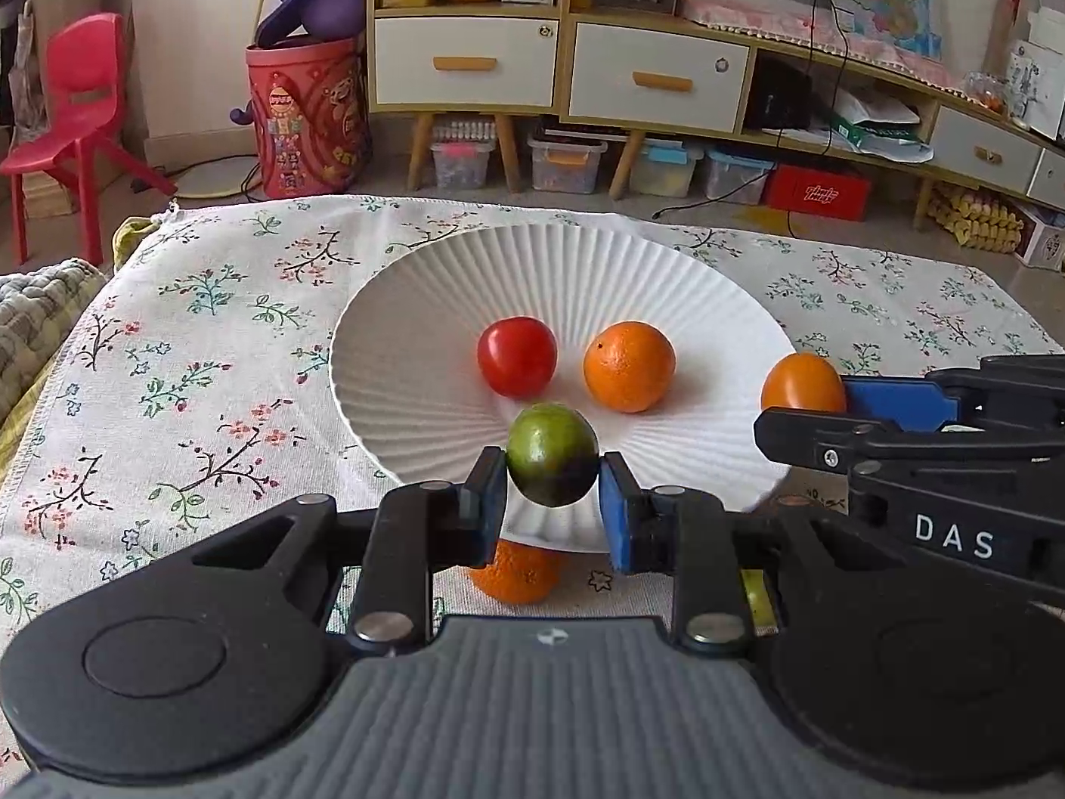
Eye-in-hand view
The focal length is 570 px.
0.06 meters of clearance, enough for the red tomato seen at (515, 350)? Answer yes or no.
Yes
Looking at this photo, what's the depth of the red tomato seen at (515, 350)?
0.250 meters or so.
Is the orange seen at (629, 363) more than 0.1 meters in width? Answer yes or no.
No
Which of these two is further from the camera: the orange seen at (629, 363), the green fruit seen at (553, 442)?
The orange is the farther one.
